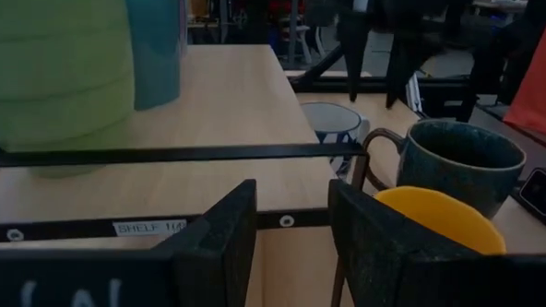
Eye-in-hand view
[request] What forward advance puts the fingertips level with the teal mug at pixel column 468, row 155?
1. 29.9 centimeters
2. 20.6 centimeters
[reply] 2
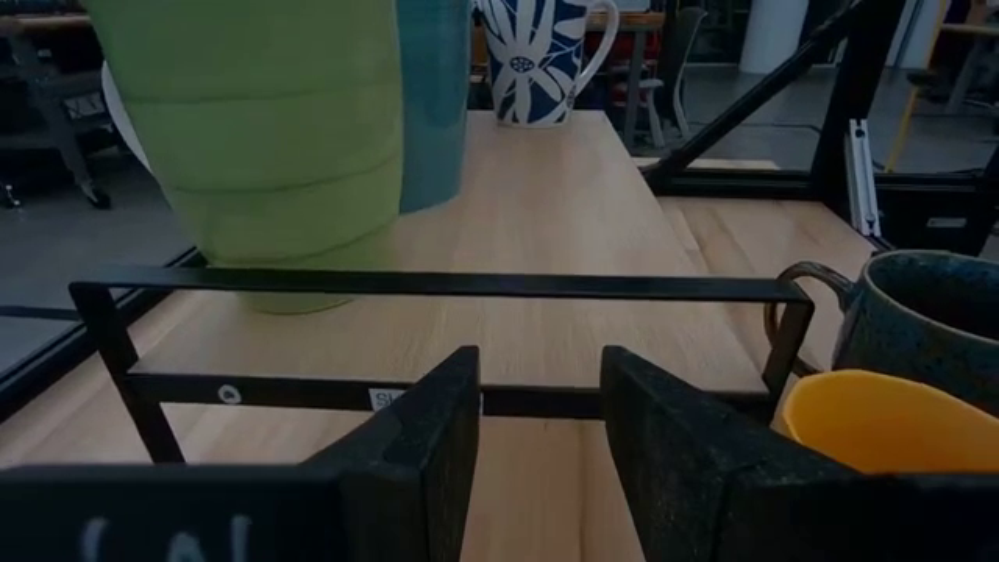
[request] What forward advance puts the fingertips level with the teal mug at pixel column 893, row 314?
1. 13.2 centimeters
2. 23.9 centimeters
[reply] 1
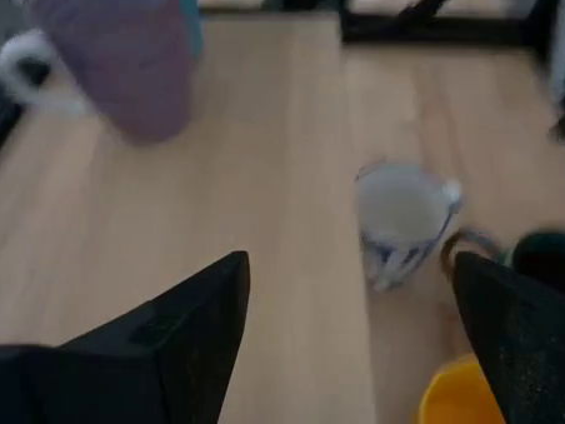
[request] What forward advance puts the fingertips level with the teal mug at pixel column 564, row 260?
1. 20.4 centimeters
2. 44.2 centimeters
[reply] 1
